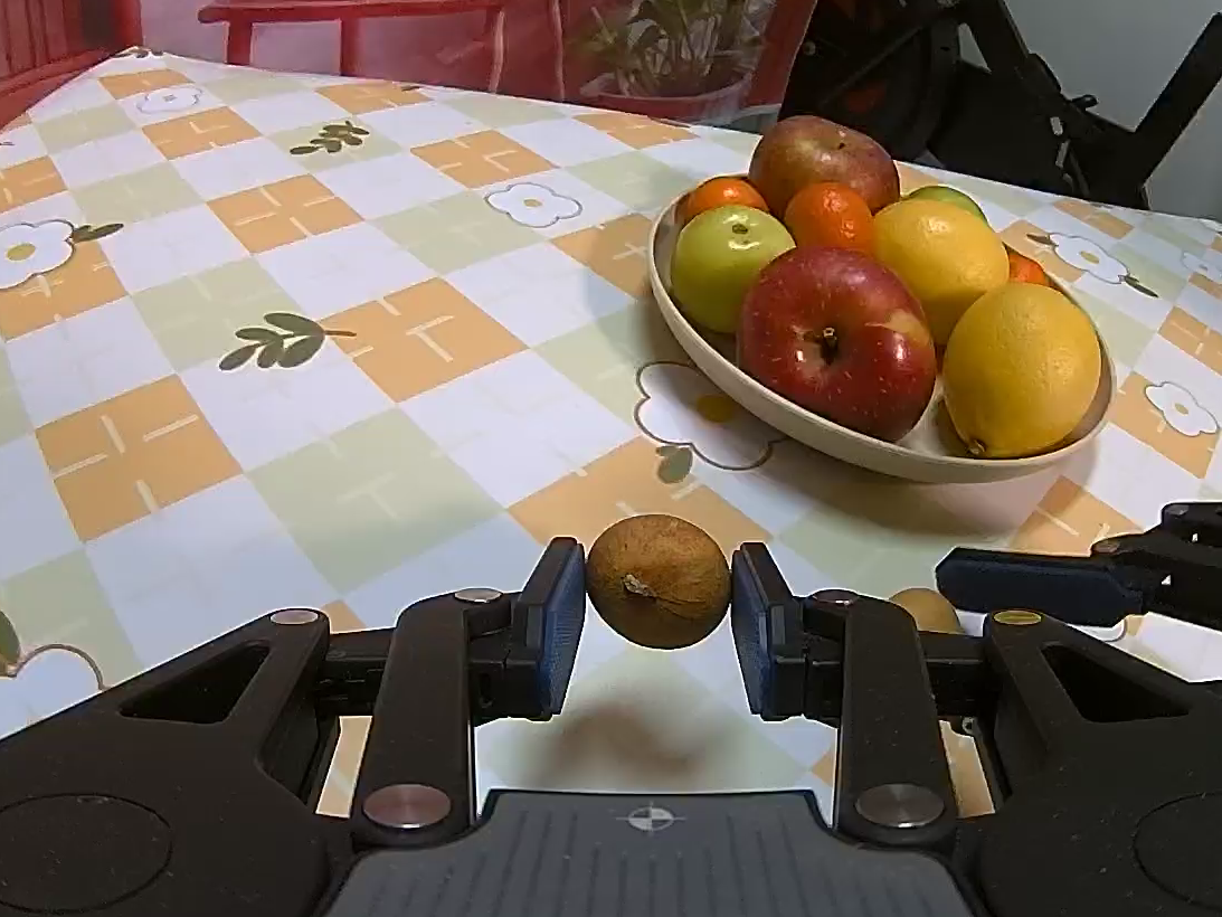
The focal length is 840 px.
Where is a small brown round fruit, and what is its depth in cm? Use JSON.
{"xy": [657, 579], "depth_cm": 14.4}
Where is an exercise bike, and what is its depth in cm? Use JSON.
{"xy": [996, 20], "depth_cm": 117.6}
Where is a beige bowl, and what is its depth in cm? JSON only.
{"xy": [782, 422], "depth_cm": 25.8}
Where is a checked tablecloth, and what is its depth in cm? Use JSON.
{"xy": [221, 334], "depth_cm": 27.2}
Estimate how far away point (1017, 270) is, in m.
0.346
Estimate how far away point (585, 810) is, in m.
0.061
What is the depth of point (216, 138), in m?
0.390
